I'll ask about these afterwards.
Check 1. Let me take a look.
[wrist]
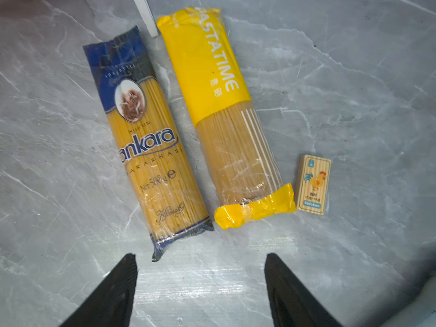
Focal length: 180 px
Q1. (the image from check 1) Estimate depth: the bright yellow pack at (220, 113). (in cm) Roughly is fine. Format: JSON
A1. {"result_cm": 21}

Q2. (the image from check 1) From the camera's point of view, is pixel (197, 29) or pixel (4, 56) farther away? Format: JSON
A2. {"result": "pixel (4, 56)"}

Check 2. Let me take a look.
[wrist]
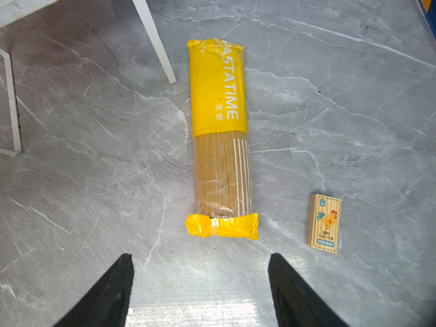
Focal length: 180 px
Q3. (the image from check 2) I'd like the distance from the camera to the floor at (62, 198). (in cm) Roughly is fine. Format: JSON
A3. {"result_cm": 27}

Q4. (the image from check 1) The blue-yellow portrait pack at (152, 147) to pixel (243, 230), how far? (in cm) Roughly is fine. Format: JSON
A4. {"result_cm": 15}

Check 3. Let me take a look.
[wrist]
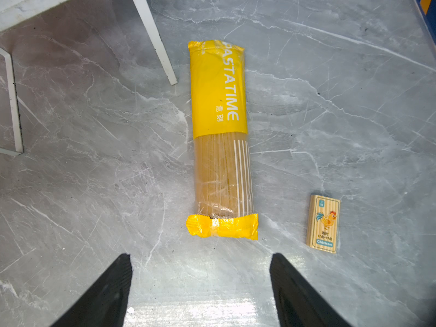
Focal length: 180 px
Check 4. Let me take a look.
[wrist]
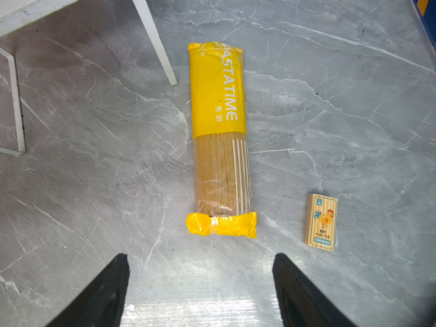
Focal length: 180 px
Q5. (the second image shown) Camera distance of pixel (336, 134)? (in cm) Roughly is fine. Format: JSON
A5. {"result_cm": 27}

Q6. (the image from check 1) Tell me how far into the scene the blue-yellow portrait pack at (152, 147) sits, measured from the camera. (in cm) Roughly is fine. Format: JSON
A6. {"result_cm": 21}

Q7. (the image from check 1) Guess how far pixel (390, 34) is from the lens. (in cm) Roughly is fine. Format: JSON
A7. {"result_cm": 25}

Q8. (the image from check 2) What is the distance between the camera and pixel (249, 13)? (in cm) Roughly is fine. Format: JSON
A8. {"result_cm": 31}

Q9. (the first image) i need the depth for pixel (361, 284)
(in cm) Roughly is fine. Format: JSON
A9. {"result_cm": 22}

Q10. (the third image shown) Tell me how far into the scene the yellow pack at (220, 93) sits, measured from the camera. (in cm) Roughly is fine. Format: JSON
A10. {"result_cm": 26}

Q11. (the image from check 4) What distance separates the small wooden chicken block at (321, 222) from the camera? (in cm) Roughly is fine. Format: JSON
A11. {"result_cm": 24}

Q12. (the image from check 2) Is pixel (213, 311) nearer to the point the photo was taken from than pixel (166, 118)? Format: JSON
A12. {"result": true}

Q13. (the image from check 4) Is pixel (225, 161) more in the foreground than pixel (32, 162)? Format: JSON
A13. {"result": true}

